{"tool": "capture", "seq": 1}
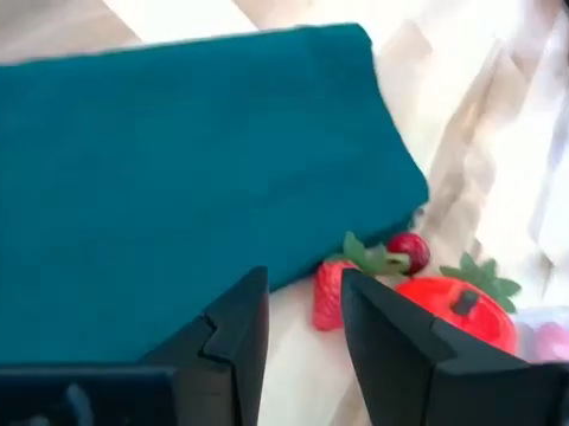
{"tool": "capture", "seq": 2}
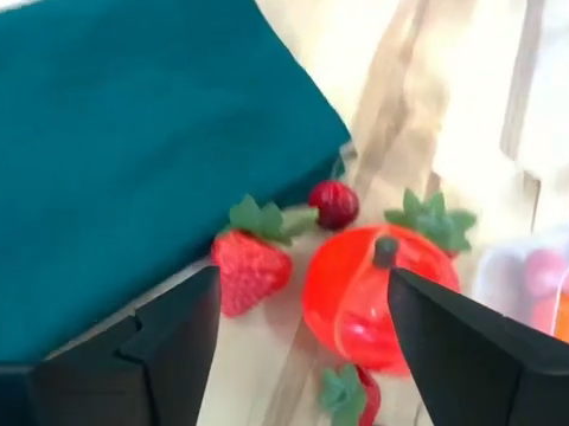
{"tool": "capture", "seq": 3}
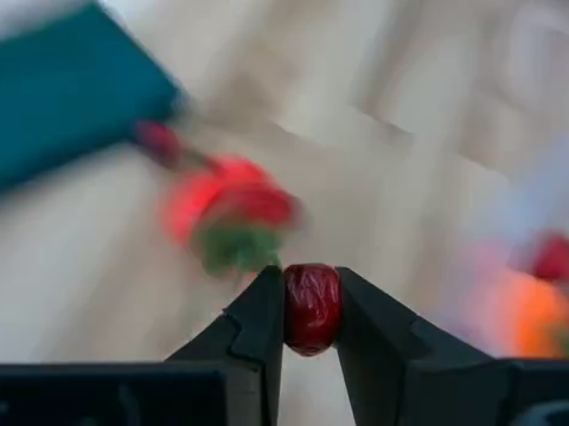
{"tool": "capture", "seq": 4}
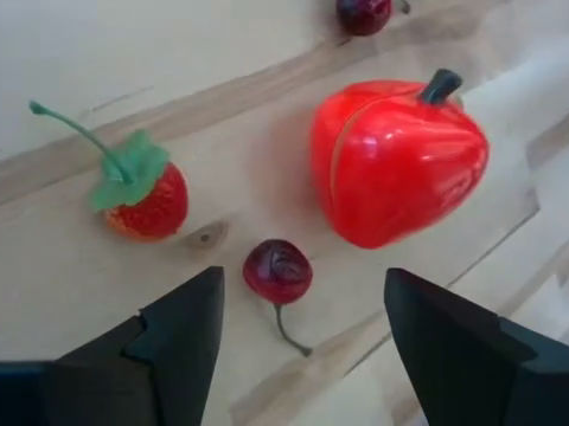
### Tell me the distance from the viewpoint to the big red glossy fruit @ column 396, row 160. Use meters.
0.116 m.

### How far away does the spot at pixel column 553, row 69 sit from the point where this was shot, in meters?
0.247 m.

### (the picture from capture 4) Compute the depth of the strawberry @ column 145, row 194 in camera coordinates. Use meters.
0.110 m.

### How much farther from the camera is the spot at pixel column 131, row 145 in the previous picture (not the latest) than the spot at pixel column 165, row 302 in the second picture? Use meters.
0.164 m.

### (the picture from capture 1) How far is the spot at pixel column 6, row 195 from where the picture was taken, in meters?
0.123 m.

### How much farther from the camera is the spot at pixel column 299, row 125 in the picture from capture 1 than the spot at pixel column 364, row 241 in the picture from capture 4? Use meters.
0.053 m.

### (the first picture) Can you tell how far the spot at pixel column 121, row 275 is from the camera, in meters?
0.136 m.

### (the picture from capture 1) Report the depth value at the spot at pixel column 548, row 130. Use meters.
0.343 m.

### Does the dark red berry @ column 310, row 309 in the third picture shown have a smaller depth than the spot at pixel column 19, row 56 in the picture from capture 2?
Yes.

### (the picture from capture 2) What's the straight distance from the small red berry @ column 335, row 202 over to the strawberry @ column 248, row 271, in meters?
0.054 m.

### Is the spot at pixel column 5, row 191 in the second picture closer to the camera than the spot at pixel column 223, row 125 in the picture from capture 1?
Yes.

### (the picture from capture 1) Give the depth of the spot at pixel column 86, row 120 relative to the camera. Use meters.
0.141 m.

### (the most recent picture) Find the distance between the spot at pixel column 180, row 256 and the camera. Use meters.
0.131 m.

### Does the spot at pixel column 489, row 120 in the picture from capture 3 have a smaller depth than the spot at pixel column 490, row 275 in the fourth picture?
No.

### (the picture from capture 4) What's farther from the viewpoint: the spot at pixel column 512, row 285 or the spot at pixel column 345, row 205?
The spot at pixel column 512, row 285.

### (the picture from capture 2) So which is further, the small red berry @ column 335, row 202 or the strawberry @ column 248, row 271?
The small red berry.

